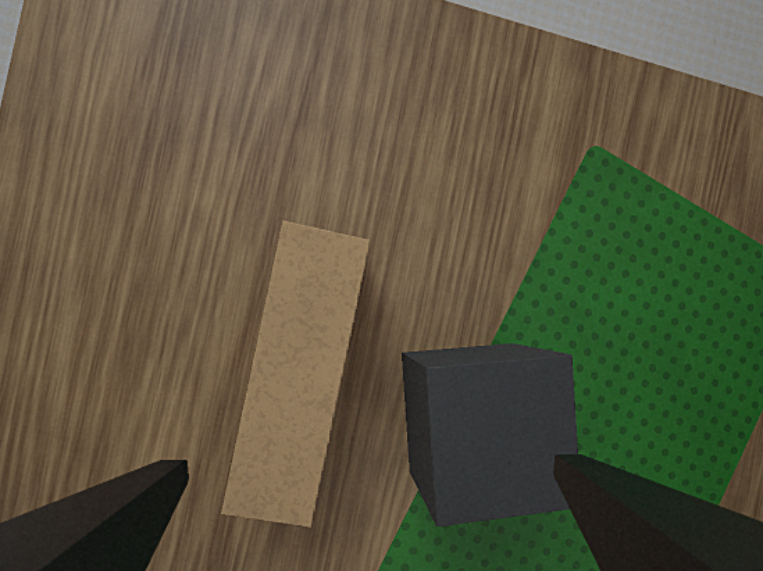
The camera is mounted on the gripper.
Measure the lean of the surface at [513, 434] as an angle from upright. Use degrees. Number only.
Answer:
90
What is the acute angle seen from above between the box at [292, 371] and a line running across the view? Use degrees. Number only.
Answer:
78
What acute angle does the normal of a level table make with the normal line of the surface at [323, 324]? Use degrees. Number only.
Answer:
0
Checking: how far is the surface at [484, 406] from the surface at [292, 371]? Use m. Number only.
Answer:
0.119
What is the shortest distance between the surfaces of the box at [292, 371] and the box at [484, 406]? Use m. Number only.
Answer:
0.047
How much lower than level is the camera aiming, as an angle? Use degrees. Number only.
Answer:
83
